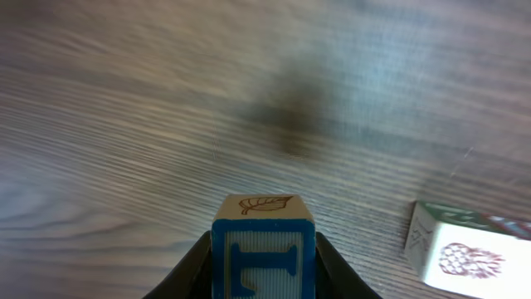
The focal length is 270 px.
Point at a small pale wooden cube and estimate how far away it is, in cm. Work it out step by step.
Location: (262, 225)
Opposite edges: (212, 246), (314, 246)
Apparent span = 314 - 212 = 102 px
True span ~ 2.9 cm
Depth = focal length * true span / apparent span = 270 * 2.9 / 102 = 7.7 cm
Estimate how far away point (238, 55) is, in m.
0.150
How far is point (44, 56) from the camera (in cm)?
17.2
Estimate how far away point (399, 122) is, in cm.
14.0
